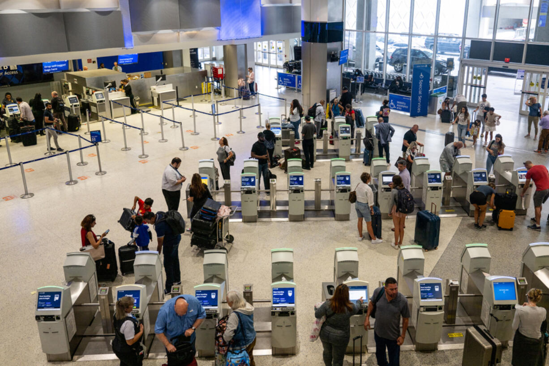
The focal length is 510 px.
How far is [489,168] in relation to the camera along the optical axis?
42.5 feet

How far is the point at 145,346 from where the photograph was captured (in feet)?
21.5

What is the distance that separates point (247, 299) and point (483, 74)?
17.7 metres

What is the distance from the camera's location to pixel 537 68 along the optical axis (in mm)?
18969

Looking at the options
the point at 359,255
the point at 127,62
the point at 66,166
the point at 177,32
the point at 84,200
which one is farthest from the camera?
the point at 127,62

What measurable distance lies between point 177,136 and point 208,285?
1173 cm

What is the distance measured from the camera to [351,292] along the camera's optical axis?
6559mm

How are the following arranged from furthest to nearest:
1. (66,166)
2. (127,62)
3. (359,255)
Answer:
1. (127,62)
2. (66,166)
3. (359,255)

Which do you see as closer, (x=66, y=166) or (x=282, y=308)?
(x=282, y=308)

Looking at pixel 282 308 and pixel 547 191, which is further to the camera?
pixel 547 191

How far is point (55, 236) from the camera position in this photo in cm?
1055

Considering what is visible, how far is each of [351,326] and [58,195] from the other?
896cm

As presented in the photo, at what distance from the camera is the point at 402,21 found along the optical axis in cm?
2358

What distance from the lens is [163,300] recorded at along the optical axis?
25.3 feet

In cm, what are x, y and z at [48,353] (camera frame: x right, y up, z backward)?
(-299, -226, -678)

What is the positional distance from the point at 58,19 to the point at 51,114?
9.59ft

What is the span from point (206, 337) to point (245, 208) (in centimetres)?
445

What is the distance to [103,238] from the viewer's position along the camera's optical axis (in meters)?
8.75

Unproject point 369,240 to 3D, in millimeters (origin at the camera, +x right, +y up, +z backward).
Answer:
(1889, -1147, -10172)

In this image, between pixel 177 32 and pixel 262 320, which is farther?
pixel 177 32

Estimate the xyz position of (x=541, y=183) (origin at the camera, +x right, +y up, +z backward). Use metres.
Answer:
(5.42, -0.02, -10.39)

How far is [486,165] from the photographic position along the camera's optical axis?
13.8 m

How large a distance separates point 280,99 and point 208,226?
1501 cm
